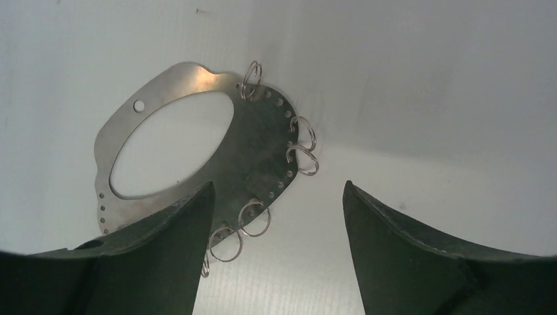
[request] distance camera the surface at (340, 179)
[reply] approximately 182 mm
[request] distance camera the surface at (72, 88)
[reply] approximately 205 mm
[request] distance camera the surface at (185, 14)
[reply] approximately 183 mm
[request] distance camera the surface at (262, 199)
[reply] approximately 192 mm
[request] distance camera the surface at (153, 228)
[reply] approximately 87 mm
[request] distance camera the surface at (358, 237)
[reply] approximately 118 mm
